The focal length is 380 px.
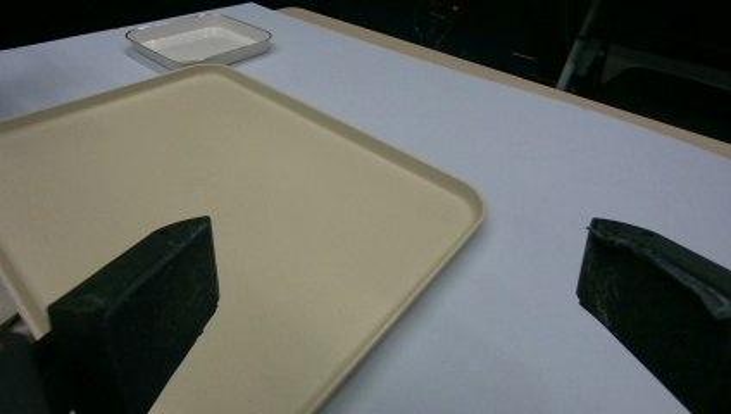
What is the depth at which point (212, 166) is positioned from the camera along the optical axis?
0.315m

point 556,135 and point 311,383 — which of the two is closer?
point 311,383

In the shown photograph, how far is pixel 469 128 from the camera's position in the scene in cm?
39.0

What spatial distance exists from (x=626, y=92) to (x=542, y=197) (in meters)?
0.996

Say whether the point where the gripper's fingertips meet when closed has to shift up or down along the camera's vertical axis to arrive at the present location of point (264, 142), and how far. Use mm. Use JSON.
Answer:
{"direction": "up", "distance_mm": 66}

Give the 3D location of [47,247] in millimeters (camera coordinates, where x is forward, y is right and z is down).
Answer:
(243, -207, 27)

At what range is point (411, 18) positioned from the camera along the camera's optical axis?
6.497 feet

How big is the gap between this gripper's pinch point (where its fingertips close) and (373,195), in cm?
18.6

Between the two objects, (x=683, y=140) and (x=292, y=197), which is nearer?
(x=292, y=197)

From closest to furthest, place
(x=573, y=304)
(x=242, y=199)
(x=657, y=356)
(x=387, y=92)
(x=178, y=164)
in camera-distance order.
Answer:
(x=657, y=356)
(x=573, y=304)
(x=242, y=199)
(x=178, y=164)
(x=387, y=92)

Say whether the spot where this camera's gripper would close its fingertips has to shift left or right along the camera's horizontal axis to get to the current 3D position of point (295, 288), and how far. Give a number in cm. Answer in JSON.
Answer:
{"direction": "left", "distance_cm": 5.1}

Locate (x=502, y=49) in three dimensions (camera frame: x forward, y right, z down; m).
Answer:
(1.873, 0.691, -0.790)

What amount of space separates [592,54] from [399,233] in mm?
1540

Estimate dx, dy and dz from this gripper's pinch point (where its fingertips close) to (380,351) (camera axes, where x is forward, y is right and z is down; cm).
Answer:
(9.2, -0.1, 7.2)

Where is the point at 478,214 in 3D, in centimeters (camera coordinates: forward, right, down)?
(27.8, 8.4, 0.6)

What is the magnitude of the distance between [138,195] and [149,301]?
260mm

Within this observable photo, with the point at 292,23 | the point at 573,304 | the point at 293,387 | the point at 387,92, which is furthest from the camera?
the point at 292,23

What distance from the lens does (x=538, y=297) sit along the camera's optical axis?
9.28 inches

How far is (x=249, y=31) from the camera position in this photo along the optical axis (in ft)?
1.782

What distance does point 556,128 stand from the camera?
0.399m

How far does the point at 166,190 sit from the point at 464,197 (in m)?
0.233

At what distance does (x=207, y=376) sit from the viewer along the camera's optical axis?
7.36 inches

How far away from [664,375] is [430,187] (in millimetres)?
244

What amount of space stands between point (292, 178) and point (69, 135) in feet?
0.703

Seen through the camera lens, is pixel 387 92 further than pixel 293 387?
Yes

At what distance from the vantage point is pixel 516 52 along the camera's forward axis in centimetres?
184.6

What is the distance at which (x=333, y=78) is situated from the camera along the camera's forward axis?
1.524ft
